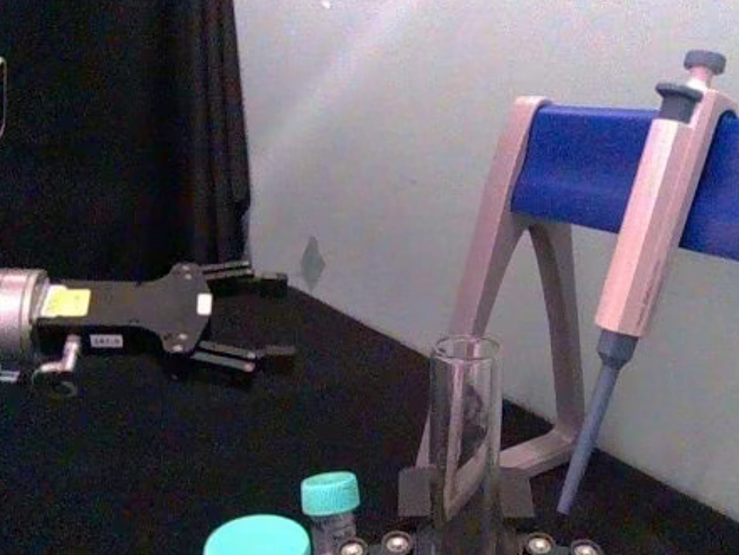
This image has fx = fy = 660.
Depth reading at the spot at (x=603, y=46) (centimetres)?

47.1 centimetres

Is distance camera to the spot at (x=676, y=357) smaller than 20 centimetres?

no

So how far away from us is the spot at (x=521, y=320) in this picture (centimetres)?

58.4 centimetres

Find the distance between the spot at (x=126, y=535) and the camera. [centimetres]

42.5 centimetres

